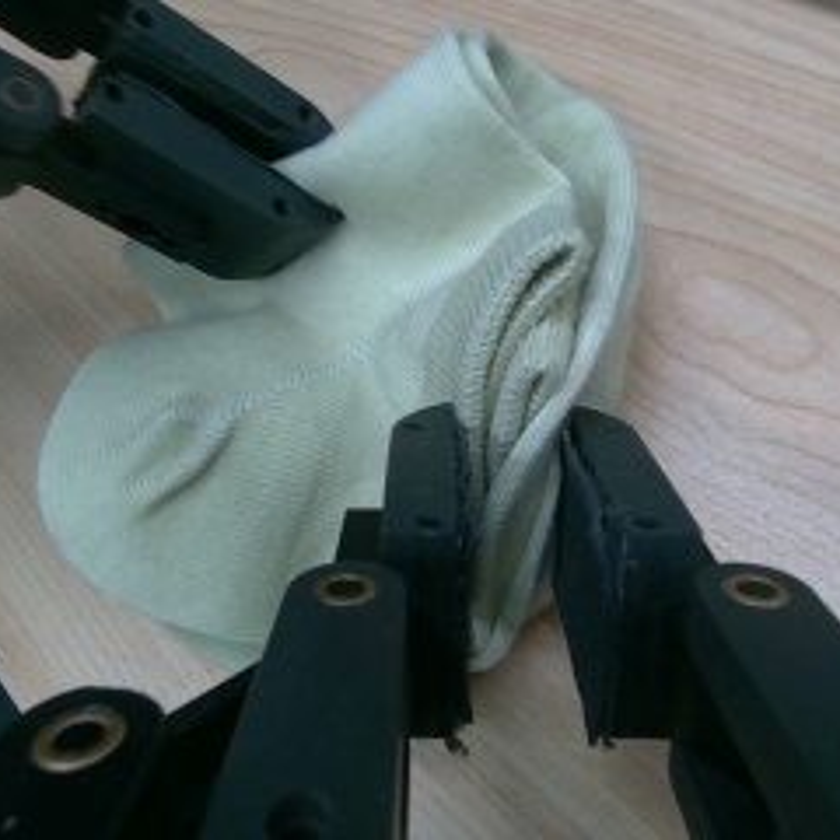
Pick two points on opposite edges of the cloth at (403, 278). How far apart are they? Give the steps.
True span ≈ 9.6 cm
Endpoints: (227, 656), (510, 50)
Span in pixels = √((510 - 227)² + (656 - 50)²) = 669 px
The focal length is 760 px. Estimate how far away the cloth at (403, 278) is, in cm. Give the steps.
Distance from the camera = focal length × true span / span in pixels = 760 × 9.6 / 669 = 10.9 cm
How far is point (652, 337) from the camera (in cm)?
12.6
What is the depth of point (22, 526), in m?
0.152
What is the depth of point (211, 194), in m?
0.112
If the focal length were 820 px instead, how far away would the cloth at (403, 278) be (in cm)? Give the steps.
Distance from the camera = focal length × true span / span in pixels = 820 × 9.6 / 669 = 11.8 cm
